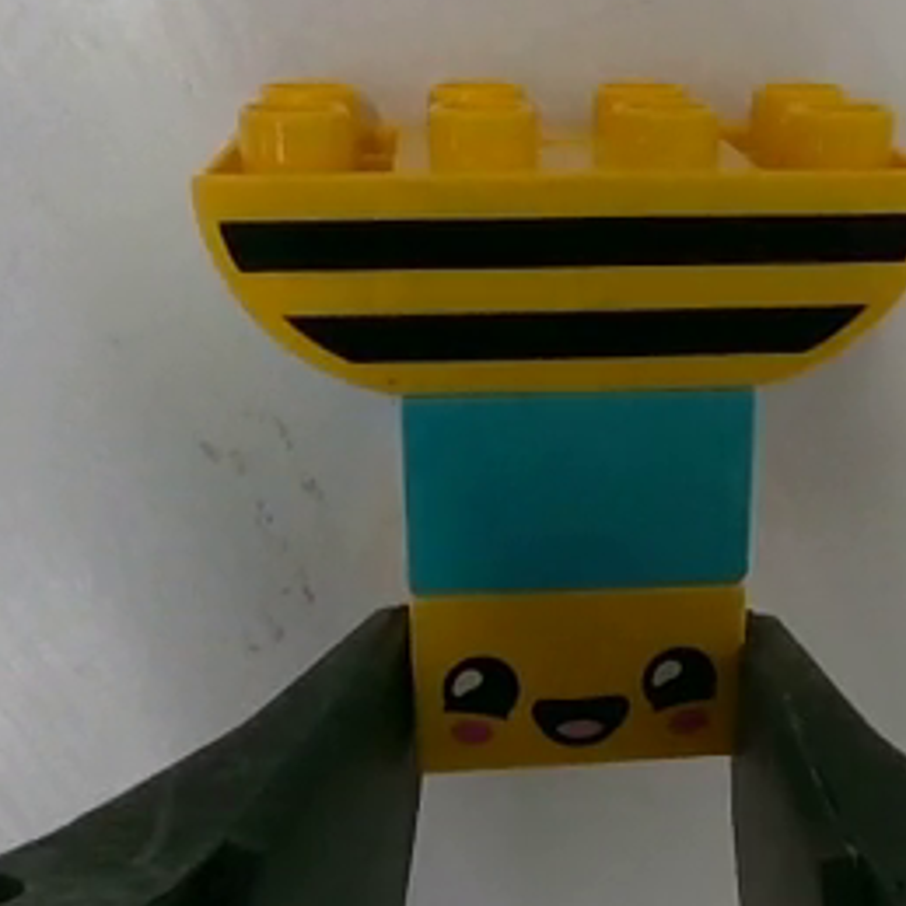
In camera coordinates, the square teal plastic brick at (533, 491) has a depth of 4.9 in.
